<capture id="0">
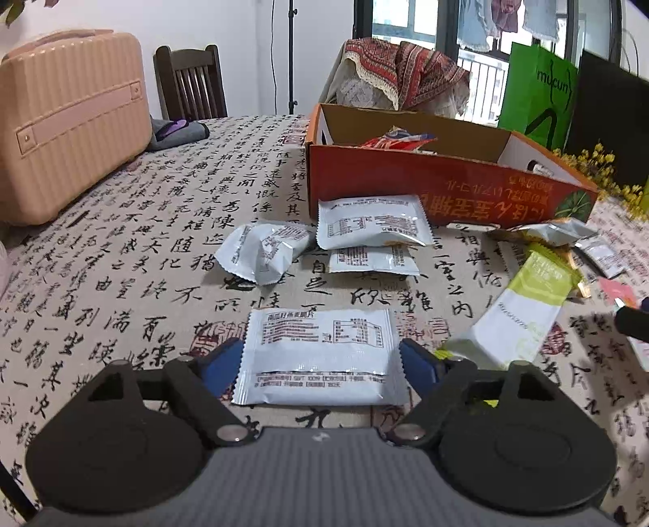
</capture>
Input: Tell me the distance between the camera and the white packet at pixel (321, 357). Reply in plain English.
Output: 15 cm.
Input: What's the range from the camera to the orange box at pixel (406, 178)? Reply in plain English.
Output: Somewhere near 23 cm.
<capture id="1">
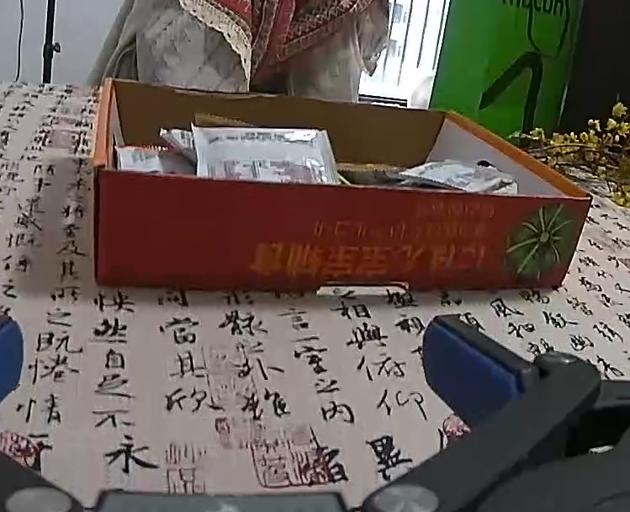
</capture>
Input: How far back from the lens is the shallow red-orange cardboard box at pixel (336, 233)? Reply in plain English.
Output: 36 cm, roughly.
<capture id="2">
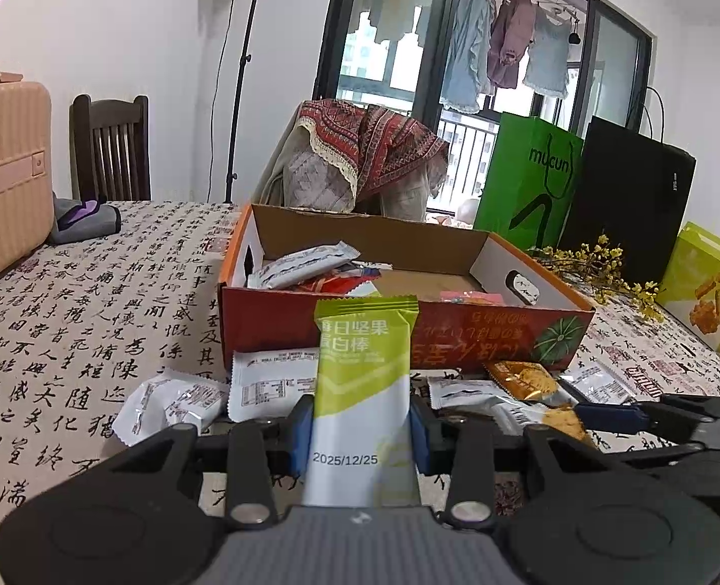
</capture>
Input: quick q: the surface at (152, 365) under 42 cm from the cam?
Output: yes
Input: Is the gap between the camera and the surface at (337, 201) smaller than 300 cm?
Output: yes
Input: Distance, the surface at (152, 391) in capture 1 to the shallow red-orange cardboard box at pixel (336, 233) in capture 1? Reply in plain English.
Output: That's roughly 14 cm.
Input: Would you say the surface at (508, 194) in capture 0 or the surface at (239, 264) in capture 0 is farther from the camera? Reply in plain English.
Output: Farther: the surface at (508, 194) in capture 0
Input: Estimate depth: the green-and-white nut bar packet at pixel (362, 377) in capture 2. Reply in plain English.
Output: Depth: 14 cm.
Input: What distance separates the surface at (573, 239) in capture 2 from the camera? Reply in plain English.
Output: The surface at (573, 239) in capture 2 sits about 68 cm away.
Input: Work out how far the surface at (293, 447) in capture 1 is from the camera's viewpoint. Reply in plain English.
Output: The depth is 26 cm.
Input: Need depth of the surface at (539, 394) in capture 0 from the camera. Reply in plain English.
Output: It's roughly 7 cm from the lens.
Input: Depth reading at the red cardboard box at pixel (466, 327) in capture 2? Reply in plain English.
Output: Maybe 28 cm.
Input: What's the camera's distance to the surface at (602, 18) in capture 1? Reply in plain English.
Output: Roughly 74 cm from the viewpoint.
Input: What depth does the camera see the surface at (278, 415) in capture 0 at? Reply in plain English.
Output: That's 13 cm.
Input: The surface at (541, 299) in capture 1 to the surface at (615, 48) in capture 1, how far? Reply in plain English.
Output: I'd say 51 cm.
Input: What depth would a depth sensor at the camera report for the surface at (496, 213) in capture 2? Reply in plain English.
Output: Close to 67 cm.
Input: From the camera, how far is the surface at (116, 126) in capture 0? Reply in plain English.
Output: Its depth is about 35 cm.
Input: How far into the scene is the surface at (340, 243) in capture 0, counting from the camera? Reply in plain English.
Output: It's 21 cm away.
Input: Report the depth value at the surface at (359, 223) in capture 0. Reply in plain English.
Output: About 21 cm from the camera.
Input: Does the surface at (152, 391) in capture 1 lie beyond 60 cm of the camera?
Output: no
